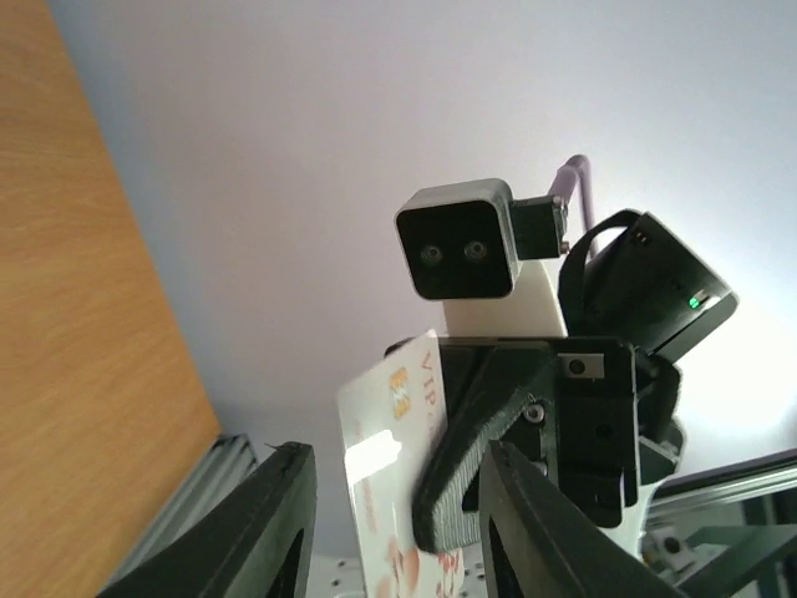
<question>how far left-right is the white VIP credit card at pixel (391,408) relative to the hand</question>
<answer>Left by 0.2 centimeters</answer>
<question>Would a 1 centimeter advance of the TCP along its approach vector fall short of the white VIP credit card at pixel (391,408)?</question>
<answer>Yep</answer>
